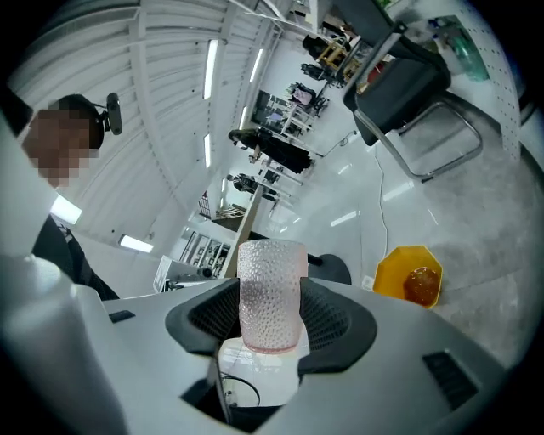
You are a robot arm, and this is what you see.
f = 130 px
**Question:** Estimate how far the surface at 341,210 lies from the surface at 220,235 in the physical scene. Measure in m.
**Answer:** 4.07 metres

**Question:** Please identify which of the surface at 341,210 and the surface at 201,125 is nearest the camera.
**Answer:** the surface at 341,210

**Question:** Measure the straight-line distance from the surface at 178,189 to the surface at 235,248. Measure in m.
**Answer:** 3.87 metres

